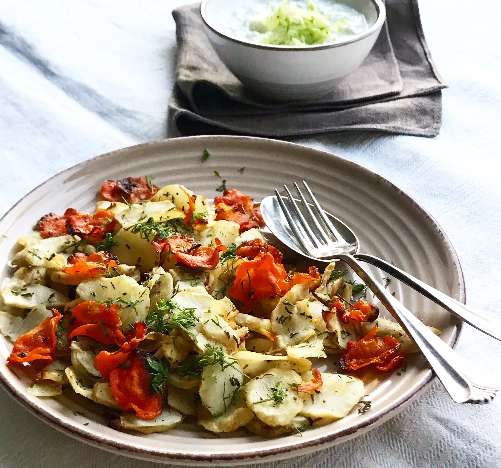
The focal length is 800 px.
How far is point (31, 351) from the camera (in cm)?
44.2
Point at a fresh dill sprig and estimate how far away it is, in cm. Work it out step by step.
Location: (208, 360)
Edges: (176, 369), (237, 359)
Size in the image = √((237 − 176)² + (369 − 359)²) = 62 px
Actual size ≈ 3.3 cm
Depth = focal length × actual size ÷ size in the image = 800 × 3.3 ÷ 62 = 42.6 cm
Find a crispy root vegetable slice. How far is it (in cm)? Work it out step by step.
Location: (77, 224)
Edges: (36, 225), (116, 224)
Size in the image = √((116 − 36)² + (225 − 224)²) = 80 px
Actual size ≈ 5.3 cm
Depth = focal length × actual size ÷ size in the image = 800 × 5.3 ÷ 80 = 53.0 cm
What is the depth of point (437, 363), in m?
0.421
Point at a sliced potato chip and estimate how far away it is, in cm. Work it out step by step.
Location: (394, 332)
Edges: (360, 323), (439, 333)
Size in the image = √((439 − 360)² + (333 − 323)²) = 80 px
Actual size ≈ 4.6 cm
Depth = focal length × actual size ÷ size in the image = 800 × 4.6 ÷ 80 = 46.0 cm
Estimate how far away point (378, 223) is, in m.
0.554
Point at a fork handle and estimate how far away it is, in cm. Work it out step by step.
Location: (432, 347)
Edges: (342, 253), (486, 401)
Size in the image = √((486 − 342)² + (401 − 253)²) = 206 px
Actual size ≈ 10.9 cm
Depth = focal length × actual size ÷ size in the image = 800 × 10.9 ÷ 206 = 42.3 cm
